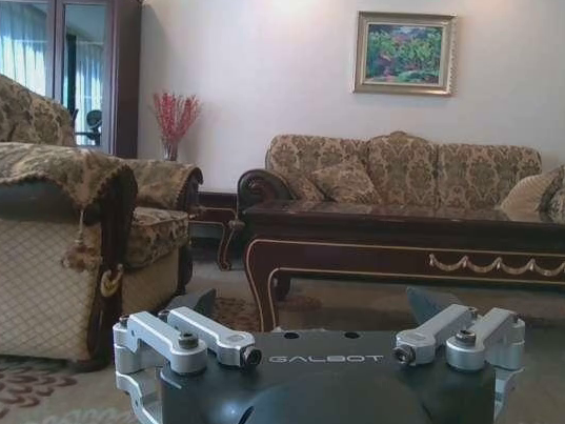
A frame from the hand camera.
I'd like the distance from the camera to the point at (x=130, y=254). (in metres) About 1.416 m from the camera.
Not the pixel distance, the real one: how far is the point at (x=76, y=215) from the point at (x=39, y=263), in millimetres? I'd say 218 mm.
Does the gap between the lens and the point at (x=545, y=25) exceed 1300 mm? Yes
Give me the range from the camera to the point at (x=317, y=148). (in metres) Approximately 3.097 m.
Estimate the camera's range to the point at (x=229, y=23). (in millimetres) Maybe 3366 mm.
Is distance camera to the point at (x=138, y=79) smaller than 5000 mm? Yes
